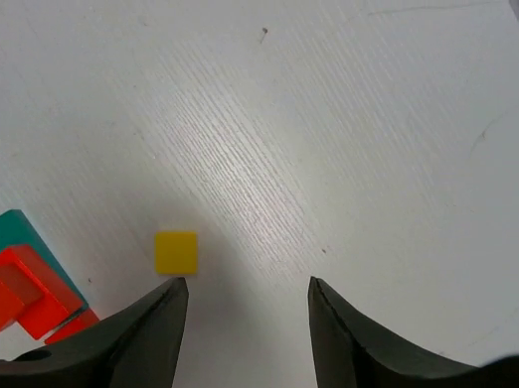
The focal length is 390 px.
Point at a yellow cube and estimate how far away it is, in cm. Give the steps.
Position in the image: (176, 247)
Endpoints: (155, 253), (197, 253)
Apparent size = 197 - 155 = 42 px
Physical size ≈ 2.5 cm
Depth = focal length · physical size / apparent size = 390 · 2.5 / 42 = 23.2 cm
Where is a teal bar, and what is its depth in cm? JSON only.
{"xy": [10, 228], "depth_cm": 23.4}
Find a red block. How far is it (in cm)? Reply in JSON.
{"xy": [59, 303], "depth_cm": 21.6}
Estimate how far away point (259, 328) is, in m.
0.272
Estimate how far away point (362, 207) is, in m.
0.275
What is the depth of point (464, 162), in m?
0.284
